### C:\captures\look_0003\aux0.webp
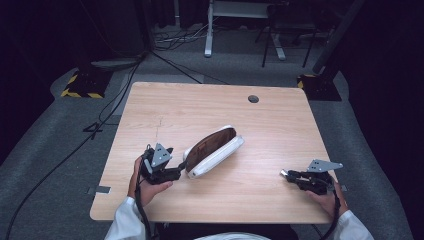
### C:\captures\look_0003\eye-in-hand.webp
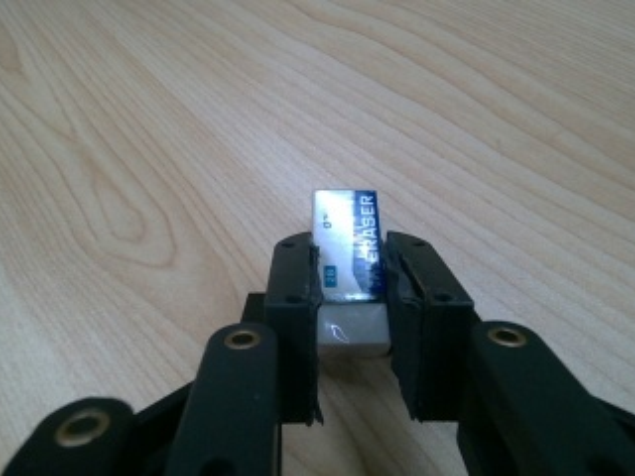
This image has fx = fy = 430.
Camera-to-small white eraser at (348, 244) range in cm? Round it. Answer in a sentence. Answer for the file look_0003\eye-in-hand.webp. The camera is 9cm from the small white eraser at (348, 244).
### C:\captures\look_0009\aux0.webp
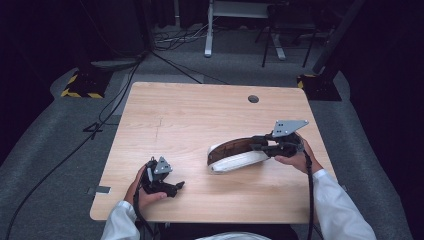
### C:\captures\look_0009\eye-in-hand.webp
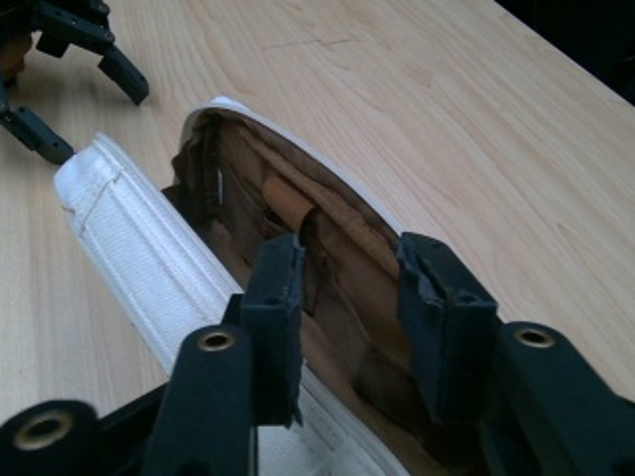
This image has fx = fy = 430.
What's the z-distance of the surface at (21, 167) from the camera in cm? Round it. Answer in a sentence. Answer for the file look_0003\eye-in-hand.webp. It's about 14cm away.
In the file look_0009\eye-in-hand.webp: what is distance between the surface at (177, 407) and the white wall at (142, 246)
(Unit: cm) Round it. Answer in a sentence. They're about 9cm apart.
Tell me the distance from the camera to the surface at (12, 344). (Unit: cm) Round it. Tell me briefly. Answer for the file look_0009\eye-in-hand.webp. 22cm from the camera.
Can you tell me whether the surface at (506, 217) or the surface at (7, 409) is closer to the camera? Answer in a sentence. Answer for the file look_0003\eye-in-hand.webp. The surface at (7, 409) is nearer the lens.
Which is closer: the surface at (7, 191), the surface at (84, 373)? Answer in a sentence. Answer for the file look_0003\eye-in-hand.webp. Pretty sure it's the surface at (84, 373).
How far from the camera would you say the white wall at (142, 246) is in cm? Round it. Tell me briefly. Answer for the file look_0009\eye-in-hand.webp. 14cm, roughly.
